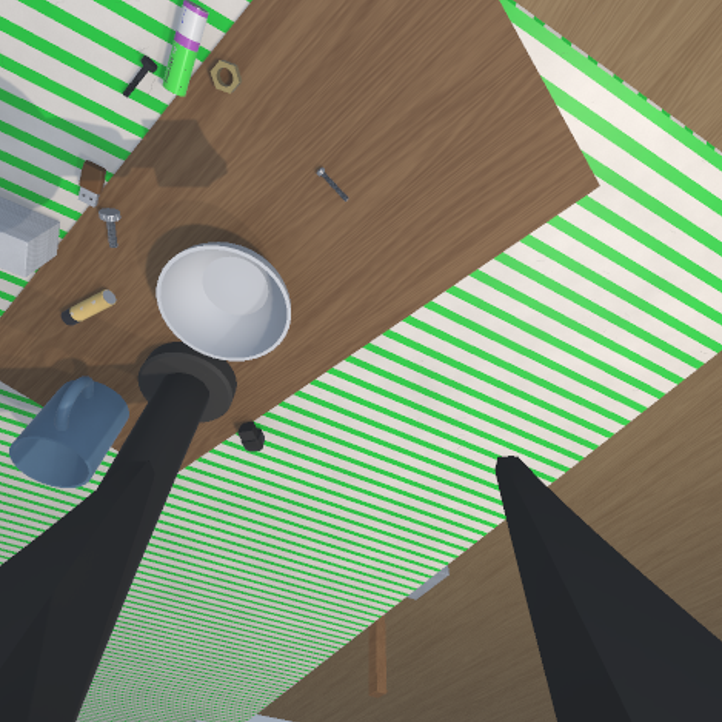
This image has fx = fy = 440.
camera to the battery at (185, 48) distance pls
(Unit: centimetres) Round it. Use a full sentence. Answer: The distance from the camera to the battery at (185, 48) is 26cm.
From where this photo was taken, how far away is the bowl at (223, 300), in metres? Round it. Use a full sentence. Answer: The depth of the bowl at (223, 300) is 0.38m.
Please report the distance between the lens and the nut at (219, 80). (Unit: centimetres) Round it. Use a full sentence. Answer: Seen from the camera, the nut at (219, 80) lies at a depth of 28cm.
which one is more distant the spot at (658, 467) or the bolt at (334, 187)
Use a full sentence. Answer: Seen from the camera, of the spot at (658, 467) and the bolt at (334, 187) the further one is the spot at (658, 467).
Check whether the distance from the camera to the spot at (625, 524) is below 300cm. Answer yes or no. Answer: Yes
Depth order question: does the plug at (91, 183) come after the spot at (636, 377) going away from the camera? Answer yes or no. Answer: No
